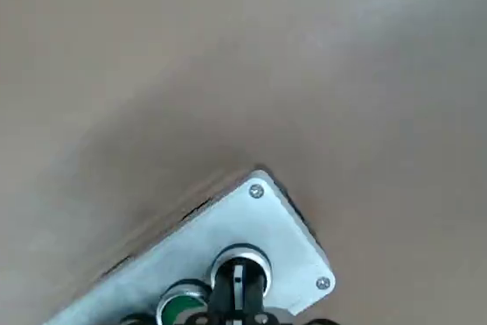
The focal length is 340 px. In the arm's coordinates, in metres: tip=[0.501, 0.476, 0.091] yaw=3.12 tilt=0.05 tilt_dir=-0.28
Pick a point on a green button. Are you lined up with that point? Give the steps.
Green button: pixel (183, 302)
Where the gripper would land: (254, 236)
Gap right in the picture ≈ -0.028 m
Gap up in the picture ≈ -0.008 m
Picture right, in the arm's axes = (cos(yaw), sin(yaw)) = (cos(3.12), sin(3.12)) = (-1.000, 0.022)
Picture up, in the arm's axes = (-sin(yaw), cos(yaw)) = (-0.022, -1.000)
Move = gap right × picture right + gap up × picture up = -0.028 × (-1.000, 0.022) + (-0.008) × (-0.022, -1.000) = (0.028, 0.007) m
Target = tip + move = (0.501, 0.476) + (0.028, 0.007) = (0.529, 0.483) m
Distance to move = √(0.028² + 0.007²) = 0.029 m
Lined up (within 0.02 m)? 0.029 ≥ 0.02, so no
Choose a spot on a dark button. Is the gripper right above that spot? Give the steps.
Dark button: pixel (237, 265)
Where the gripper would land: (254, 236)
Gap right in the picture ≈ -0.002 m
Gap up in the picture ≈ 0.010 m (measured in the arm's xy plane; from this camera angle, the point appears below the landing spot)
Picture right, in the arm's axes = (cos(yaw), sin(yaw)) = (cos(3.12), sin(3.12)) = (-1.000, 0.022)
Picture up, in the arm's axes = (-sin(yaw), cos(yaw)) = (-0.022, -1.000)
Move = gap right × picture right + gap up × picture up = -0.002 × (-1.000, 0.022) + 0.010 × (-0.022, -1.000) = (0.002, -0.010) m
Target = tip + move = (0.501, 0.476) + (0.002, -0.010) = (0.503, 0.466) m
Distance to move = √(0.002² + (-0.010)²) = 0.010 m
Lined up (within 0.02 m)? 0.010 < 0.02, so yes
